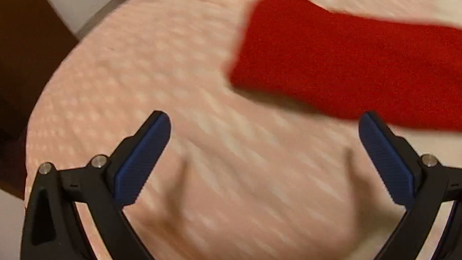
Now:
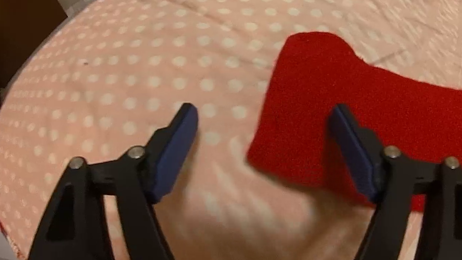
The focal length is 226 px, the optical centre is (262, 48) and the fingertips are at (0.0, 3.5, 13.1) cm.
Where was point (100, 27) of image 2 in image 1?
[119, 25]
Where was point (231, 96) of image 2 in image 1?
[217, 44]
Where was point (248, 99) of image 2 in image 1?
[228, 44]
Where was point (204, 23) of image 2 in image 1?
[196, 4]
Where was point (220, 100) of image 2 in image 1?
[209, 48]
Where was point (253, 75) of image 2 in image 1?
[232, 29]
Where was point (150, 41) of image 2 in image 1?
[157, 24]
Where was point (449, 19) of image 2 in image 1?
out of view
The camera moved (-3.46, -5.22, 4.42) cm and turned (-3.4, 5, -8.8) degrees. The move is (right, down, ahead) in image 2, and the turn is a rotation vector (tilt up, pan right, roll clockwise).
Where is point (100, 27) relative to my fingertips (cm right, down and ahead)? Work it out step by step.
Match in image 1: (119, 25)
Lens distortion: too large to triangulate
Depth by eye ≈ 18.2 cm
Right of the camera ≈ -16.2 cm
Down from the camera ≈ -2.1 cm
From the fingertips = (right, down, depth) - fingertips = (-16.2, -2.1, 18.2) - (0.0, 3.5, 13.1) = (-16.2, -5.6, 5.1) cm
Is that point where the fingertips would close? no
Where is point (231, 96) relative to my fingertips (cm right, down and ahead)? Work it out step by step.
Match in image 1: (217, 44)
Lens distortion: small
Corrected for the turn = (217, 44) rotated by (3.4, -5, 8.8) degrees = (198, 22)
Parallax in y = 22 - 96 = -74 px
Pixels from centre = 22 - 48 = -26 px
Depth = (focal length × move down - pixels from centre × move ahead) / parallax = (226 × (-5.22) - (-26) × 4.42) / (-74) = (-1179.72 - (-114.92)) / (-74) = -1064.8 / (-74) = 14.4 cm
Right of the camera = (x - centre x) × depth / focal length = (231 - 262) × 14.4 / 226 = -2.0 cm
Down from the camera = (y - centre y) × depth / focal length = (96 - 48) × 14.4 / 226 = 3.1 cm
From the fingertips = (right, down, depth) - fingertips = (-2.0, 3.1, 14.4) - (0.0, 3.5, 13.1) = (-2.0, -0.4, 1.3) cm
Is that point where the fingertips would close? maybe
